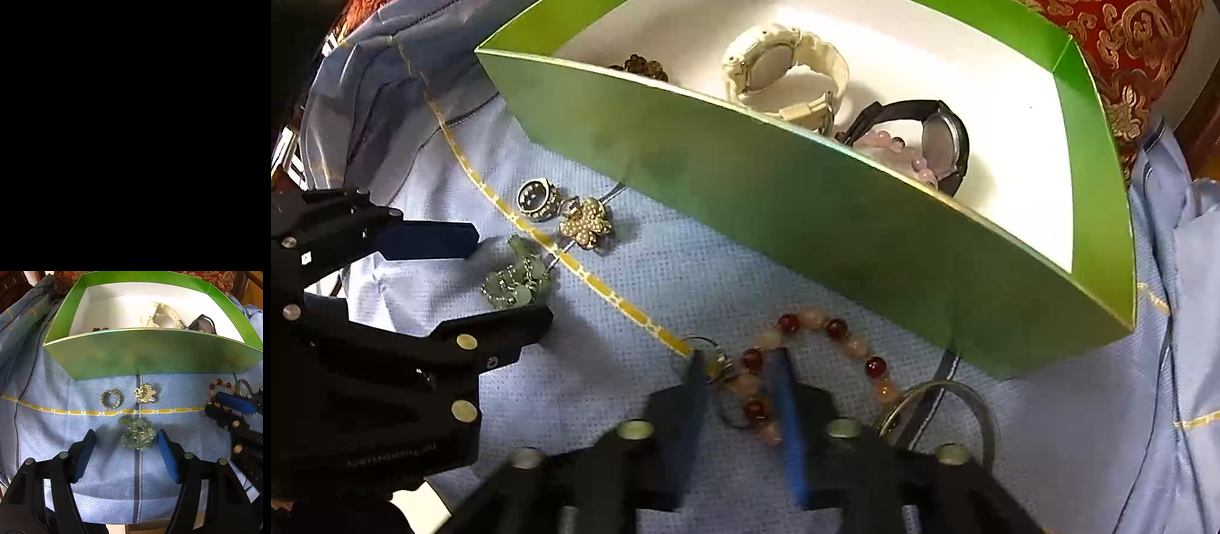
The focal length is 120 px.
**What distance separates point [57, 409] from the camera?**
12.8 cm

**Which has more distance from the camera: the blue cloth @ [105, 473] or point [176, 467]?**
the blue cloth @ [105, 473]

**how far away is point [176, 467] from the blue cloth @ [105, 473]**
7.4 cm

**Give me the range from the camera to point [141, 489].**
10.3 cm

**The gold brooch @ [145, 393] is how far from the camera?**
12.7 cm

